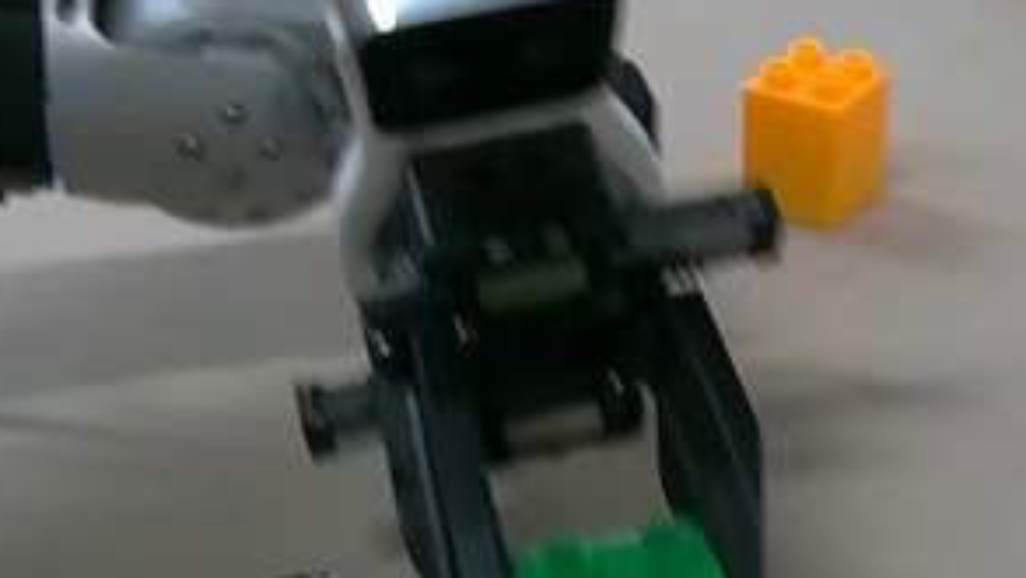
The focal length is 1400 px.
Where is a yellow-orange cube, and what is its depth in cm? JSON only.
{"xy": [814, 110], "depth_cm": 37.2}
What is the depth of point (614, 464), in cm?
30.1
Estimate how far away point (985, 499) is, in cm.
29.4
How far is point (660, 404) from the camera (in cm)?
27.5
